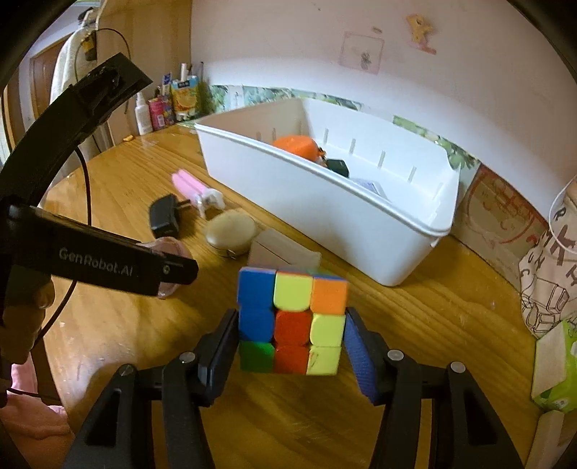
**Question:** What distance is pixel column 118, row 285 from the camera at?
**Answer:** 7 centimetres

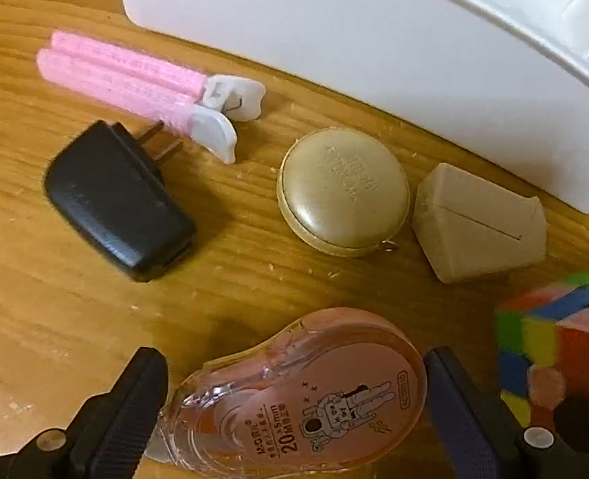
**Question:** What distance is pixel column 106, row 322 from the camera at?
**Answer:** 14 centimetres

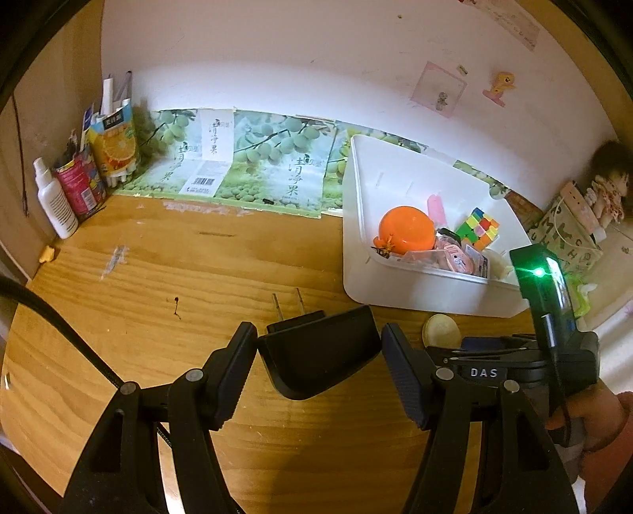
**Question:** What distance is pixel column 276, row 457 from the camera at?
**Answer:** 15 centimetres

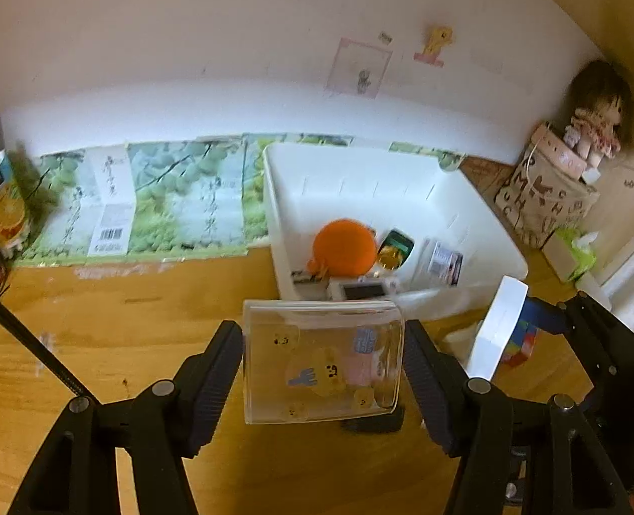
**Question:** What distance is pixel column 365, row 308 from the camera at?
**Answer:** 11 centimetres

